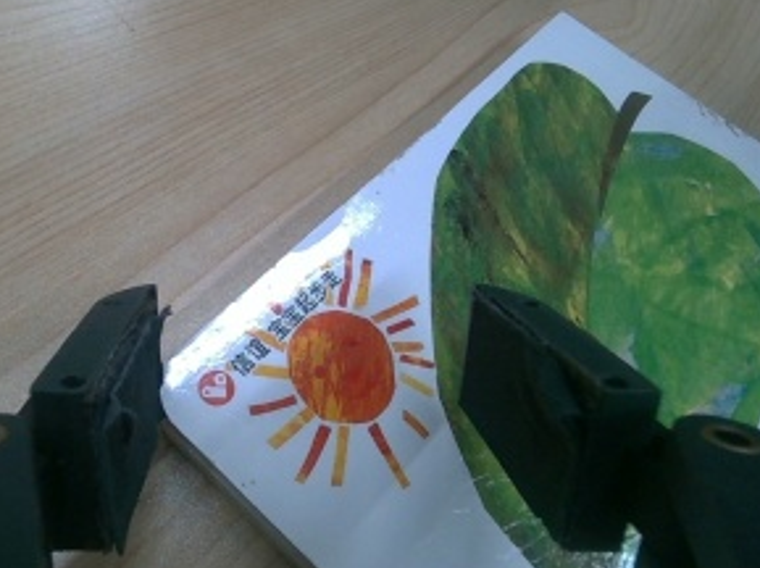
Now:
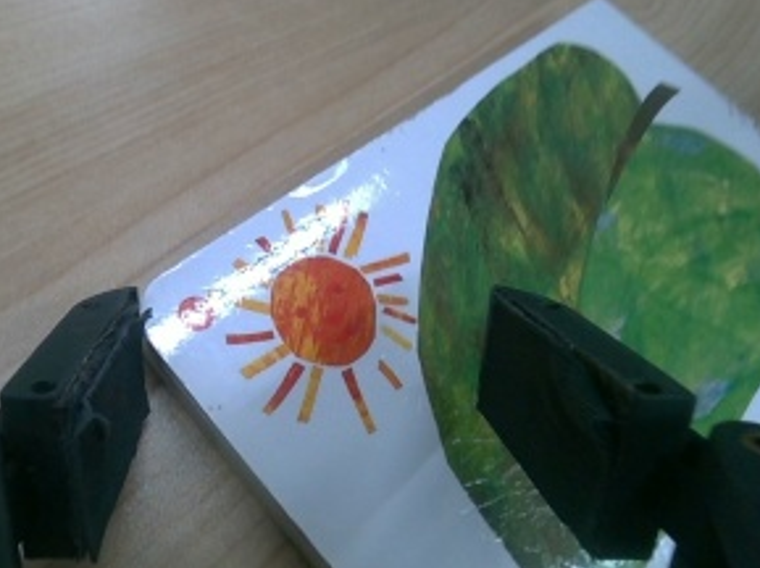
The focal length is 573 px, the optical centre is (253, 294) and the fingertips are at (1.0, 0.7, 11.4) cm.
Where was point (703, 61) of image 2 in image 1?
[688, 74]
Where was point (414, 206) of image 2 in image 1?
[415, 246]
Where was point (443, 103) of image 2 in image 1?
[429, 137]
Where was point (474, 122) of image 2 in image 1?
[461, 152]
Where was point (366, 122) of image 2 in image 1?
[355, 162]
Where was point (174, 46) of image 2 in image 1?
[162, 98]
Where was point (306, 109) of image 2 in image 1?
[293, 151]
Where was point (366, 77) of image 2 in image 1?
[352, 116]
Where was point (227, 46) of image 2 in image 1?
[214, 94]
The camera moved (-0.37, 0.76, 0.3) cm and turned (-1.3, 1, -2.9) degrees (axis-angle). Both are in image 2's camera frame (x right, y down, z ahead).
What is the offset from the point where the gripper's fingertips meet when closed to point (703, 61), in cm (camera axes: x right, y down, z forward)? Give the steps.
Same point in image 1: (688, 74)
Lens distortion: small
With the camera's turn undone = (688, 74) rotated by (1.3, -1, 2.9) degrees = (687, 84)
Disparity in y = 84 - 61 = 23 px
Pixels from centre = 84 - 294 = -210 px
Depth = (focal length * move down - pixels from centre * move ahead) / disparity = (573 * 0.76 - (-210) * 0.3) / 23 = (435.48 - (-63)) / 23 = 498.48 / 23 = 21.7 cm
Right of the camera: about 17.2 cm
Down from the camera: about -8.9 cm
Offset = (right, down, depth) - fingertips = (17.2, -8.9, 21.7) - (1.0, 0.7, 11.4) = (16.2, -9.6, 10.3) cm
Between the fingers? no
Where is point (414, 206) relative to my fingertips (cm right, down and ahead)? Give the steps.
Same point in image 1: (415, 246)
Lens distortion: small
With the camera's turn undone = (415, 246) rotated by (1.3, -1, 2.9) degrees = (407, 241)
Disparity in y = 241 - 206 = 35 px
Pixels from centre = 241 - 294 = -53 px
Depth = (focal length * move down - pixels from centre * move ahead) / disparity = (573 * 0.76 - (-53) * 0.3) / 35 = (435.48 - (-15.9)) / 35 = 451.38 / 35 = 12.9 cm
Right of the camera = (x - centre x) * depth / focal length = (414 - 253) * 12.9 / 573 = 3.6 cm
Down from the camera = (y - centre y) * depth / focal length = (206 - 294) * 12.9 / 573 = -2.0 cm
Offset = (right, down, depth) - fingertips = (3.6, -2.0, 12.9) - (1.0, 0.7, 11.4) = (2.6, -2.7, 1.5) cm
Between the fingers? no
